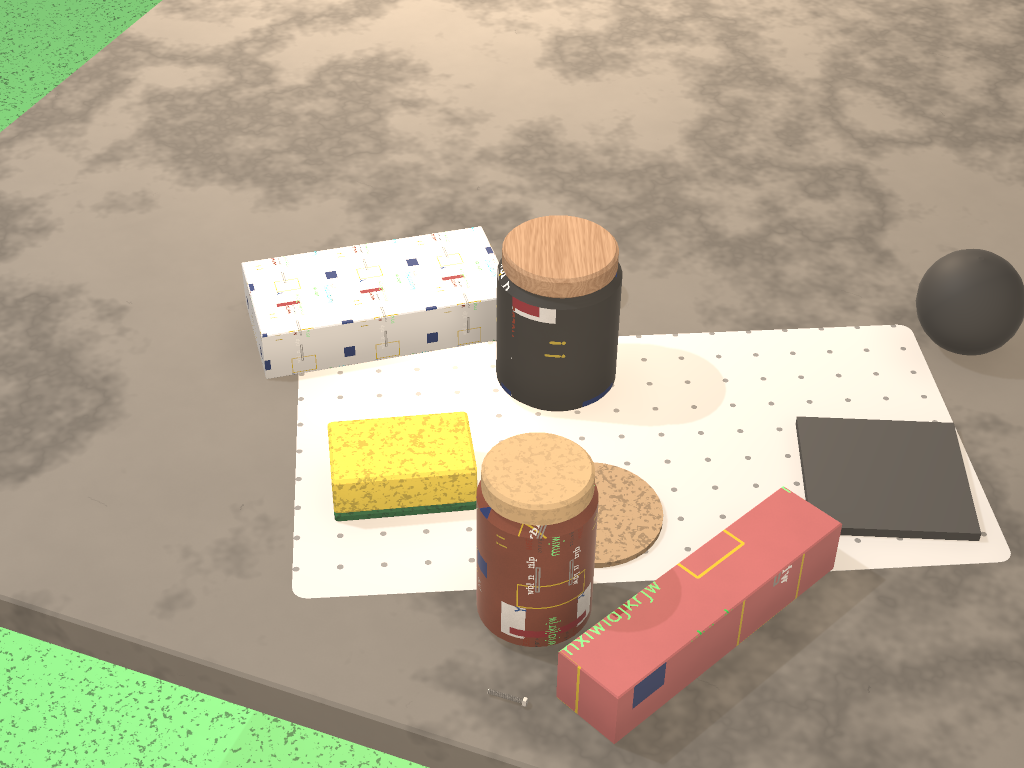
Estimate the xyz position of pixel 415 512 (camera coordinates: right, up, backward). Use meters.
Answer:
(-0.058, -0.078, -0.974)

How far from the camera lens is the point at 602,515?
972 mm

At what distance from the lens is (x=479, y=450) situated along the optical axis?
3.353ft

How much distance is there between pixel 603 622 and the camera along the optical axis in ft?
2.82

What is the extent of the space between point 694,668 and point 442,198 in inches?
19.79

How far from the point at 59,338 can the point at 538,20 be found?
585mm

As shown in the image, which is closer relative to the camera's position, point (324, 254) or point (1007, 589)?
point (1007, 589)

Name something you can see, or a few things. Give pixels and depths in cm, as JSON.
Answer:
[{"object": "ball", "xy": [970, 302], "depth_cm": 105.4}, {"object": "box", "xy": [372, 301], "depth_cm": 108.1}]

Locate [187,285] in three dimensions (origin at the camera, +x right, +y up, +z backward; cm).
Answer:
(-23.3, 7.1, -115.5)

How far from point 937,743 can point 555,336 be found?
33.4 cm

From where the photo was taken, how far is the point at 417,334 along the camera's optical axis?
3.563 ft

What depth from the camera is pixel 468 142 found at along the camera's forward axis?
4.299 ft

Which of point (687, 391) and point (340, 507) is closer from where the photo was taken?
point (340, 507)

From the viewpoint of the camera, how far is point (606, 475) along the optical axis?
1.00 meters

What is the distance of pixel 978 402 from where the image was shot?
3.493ft

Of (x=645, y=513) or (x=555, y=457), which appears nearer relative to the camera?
(x=555, y=457)

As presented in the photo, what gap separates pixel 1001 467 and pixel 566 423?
27.7 cm

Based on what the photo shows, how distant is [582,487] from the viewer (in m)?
0.84
